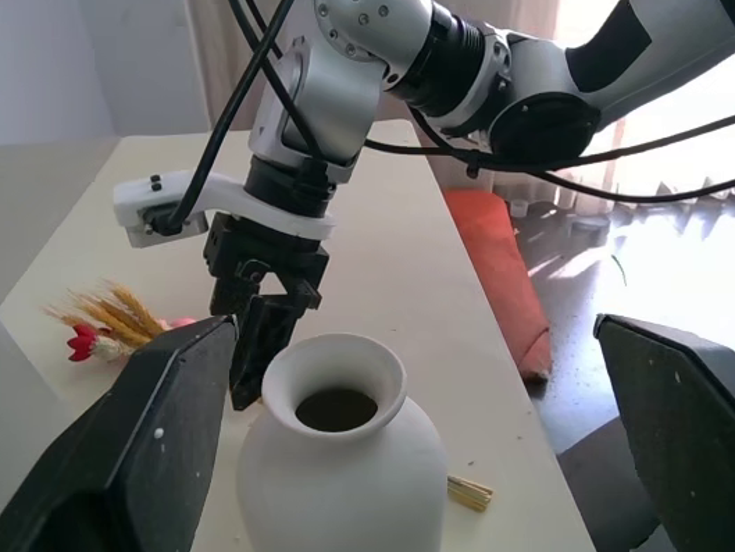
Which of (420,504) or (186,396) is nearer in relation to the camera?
(186,396)

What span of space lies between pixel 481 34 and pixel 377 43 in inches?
2.83

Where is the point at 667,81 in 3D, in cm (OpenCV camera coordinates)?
(17.1, -11.1, 31.4)

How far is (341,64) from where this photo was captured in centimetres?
28.5

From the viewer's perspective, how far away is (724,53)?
0.983 feet

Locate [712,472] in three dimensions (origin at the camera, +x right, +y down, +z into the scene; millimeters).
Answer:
(45, 26, 70)

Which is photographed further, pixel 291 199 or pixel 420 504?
pixel 291 199

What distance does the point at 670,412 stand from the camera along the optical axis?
7.8 cm

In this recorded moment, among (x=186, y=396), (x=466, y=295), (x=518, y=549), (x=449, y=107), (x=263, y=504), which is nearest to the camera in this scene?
(x=186, y=396)

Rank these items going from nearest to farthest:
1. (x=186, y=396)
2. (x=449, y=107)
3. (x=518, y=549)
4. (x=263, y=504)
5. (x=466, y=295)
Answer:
(x=186, y=396)
(x=263, y=504)
(x=518, y=549)
(x=449, y=107)
(x=466, y=295)

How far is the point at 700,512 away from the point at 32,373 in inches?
9.83

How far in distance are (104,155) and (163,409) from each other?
2.357 ft

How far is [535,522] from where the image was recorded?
0.27 metres

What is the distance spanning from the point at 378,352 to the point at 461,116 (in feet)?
0.66

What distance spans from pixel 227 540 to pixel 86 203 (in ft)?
1.46

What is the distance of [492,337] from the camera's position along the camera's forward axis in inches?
14.88

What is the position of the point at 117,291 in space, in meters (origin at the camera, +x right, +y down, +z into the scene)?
(-0.165, 0.010, 0.358)

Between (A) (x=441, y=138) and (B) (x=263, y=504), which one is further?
(A) (x=441, y=138)

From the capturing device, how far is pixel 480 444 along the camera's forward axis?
30.6 centimetres

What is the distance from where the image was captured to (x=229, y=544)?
25.9cm

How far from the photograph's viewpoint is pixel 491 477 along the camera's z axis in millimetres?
287

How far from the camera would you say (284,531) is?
170 millimetres

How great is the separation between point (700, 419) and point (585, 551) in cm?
22.0
